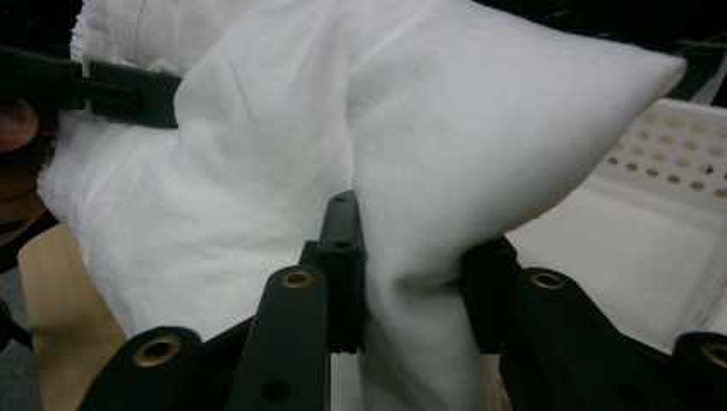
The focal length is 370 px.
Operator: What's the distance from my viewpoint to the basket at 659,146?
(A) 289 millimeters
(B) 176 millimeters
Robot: A
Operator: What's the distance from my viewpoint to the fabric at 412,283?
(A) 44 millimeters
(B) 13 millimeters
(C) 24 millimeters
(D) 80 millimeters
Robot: D
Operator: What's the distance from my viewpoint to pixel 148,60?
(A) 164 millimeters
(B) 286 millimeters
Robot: A
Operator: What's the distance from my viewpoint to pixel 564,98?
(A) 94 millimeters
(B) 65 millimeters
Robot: B
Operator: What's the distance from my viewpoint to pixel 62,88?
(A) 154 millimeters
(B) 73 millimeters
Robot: A
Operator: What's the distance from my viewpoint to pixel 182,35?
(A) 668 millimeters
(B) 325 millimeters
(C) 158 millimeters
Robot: C
